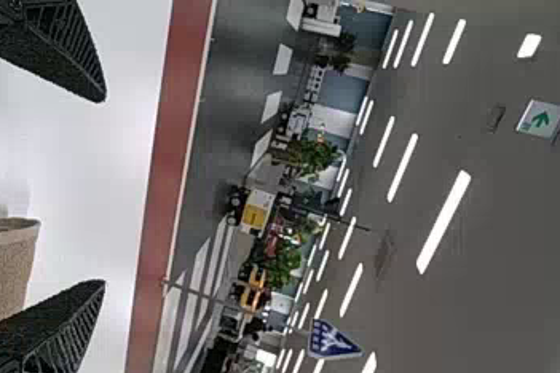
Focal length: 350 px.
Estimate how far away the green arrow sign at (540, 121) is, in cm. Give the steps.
Physical size ≈ 23.7 cm
Endpoints: (537, 136), (544, 102)
Apparent size = √((544 - 537)² + (136 - 102)²) = 35 px
Distance = focal length × physical size / apparent size = 350 × 23.7 / 35 = 237.0 cm
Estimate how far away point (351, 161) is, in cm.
1206.5
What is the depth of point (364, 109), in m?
12.921
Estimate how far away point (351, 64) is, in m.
13.855
